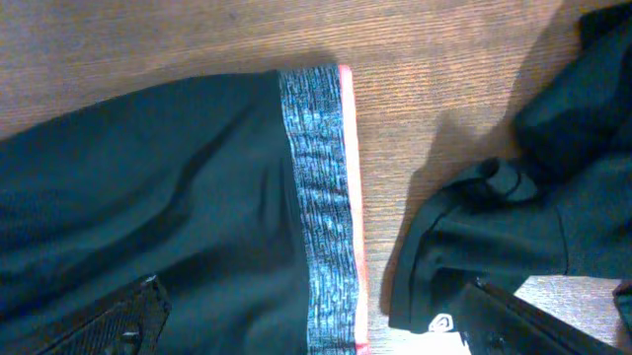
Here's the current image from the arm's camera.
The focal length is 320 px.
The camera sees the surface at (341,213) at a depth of 22.0 centimetres.
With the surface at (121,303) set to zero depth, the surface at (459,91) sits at 14.4 centimetres.
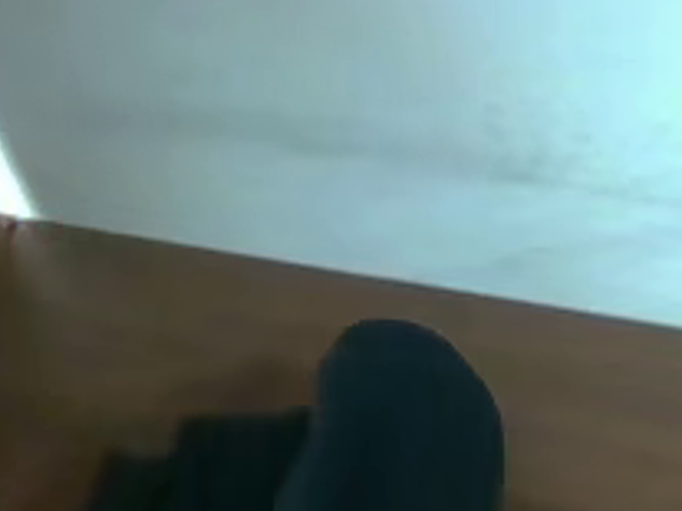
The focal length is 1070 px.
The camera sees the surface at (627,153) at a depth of 61.2 centimetres.
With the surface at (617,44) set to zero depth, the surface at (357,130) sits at 10.9 centimetres.
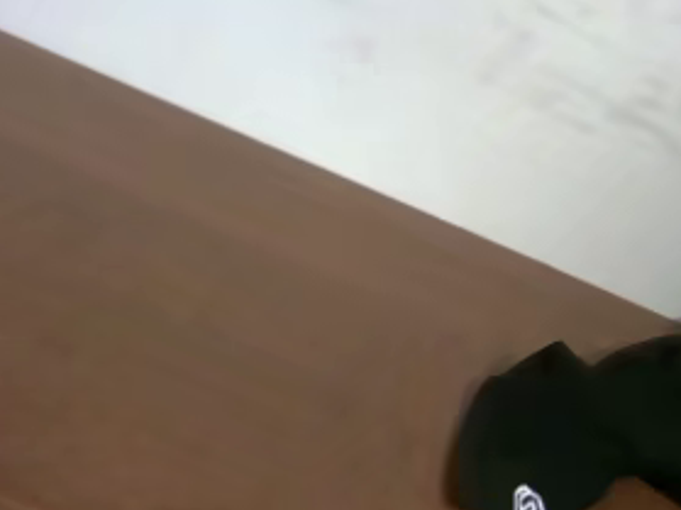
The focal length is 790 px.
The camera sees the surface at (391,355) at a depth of 43.8 centimetres.
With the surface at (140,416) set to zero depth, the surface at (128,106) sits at 25.8 centimetres.
